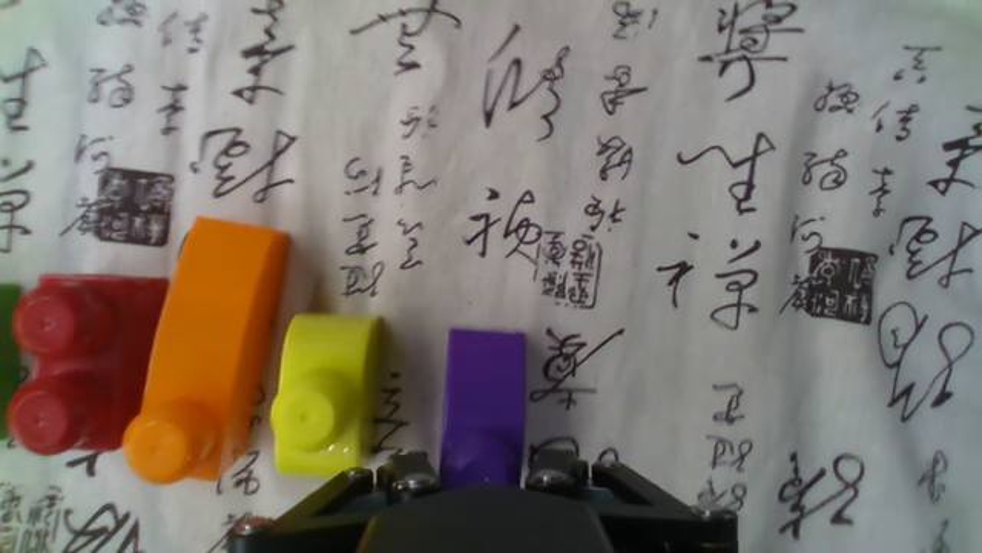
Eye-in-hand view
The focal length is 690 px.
Q: What's the actual width across the orange brick seen at column 186, row 440? Tell me briefly.
A: 1.6 inches, roughly.
Q: How far is the orange brick seen at column 186, row 440 from where the picture was taken? Answer in a sentence.
A: It's about 9.1 inches away.
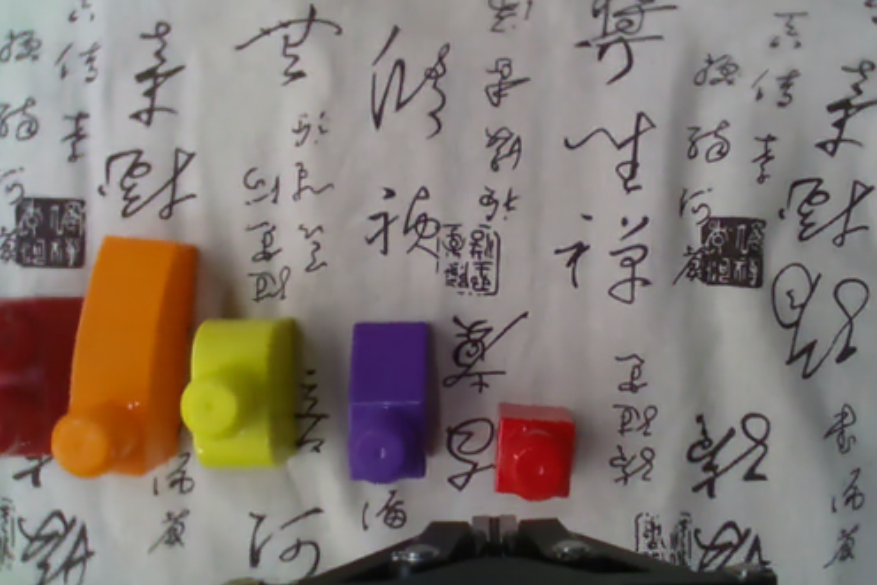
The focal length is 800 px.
Q: What's the actual width across the purple blok seen at column 388, row 433? Tell me briefly.
A: 1.2 inches, roughly.
Q: How far is the purple blok seen at column 388, row 433 from where the picture was taken? Answer in a sentence.
A: It's about 11.8 inches away.
